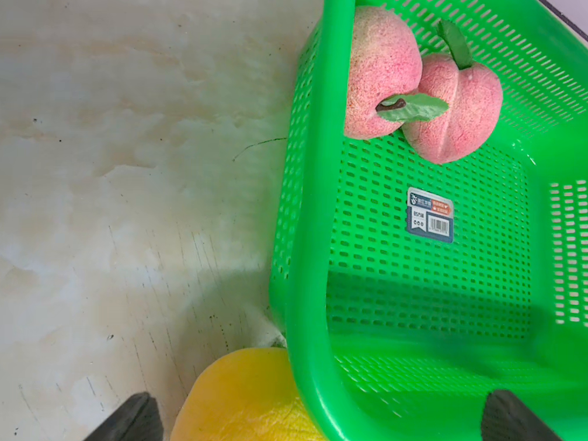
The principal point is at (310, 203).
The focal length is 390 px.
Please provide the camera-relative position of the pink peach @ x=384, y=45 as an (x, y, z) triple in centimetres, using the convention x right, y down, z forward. (3.8, -7.7, 21.6)
